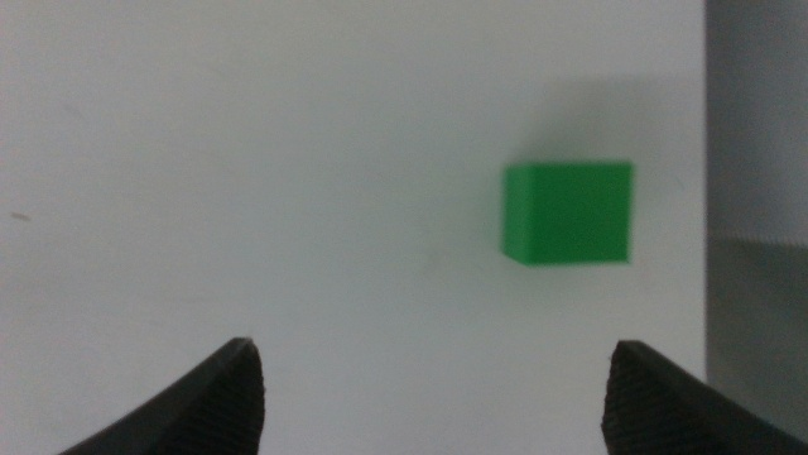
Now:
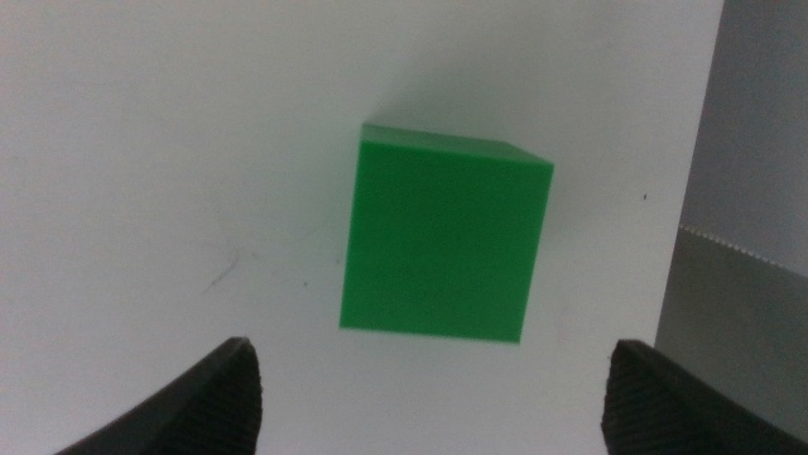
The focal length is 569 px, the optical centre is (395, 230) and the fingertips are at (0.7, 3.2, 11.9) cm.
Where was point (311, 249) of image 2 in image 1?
[478, 244]
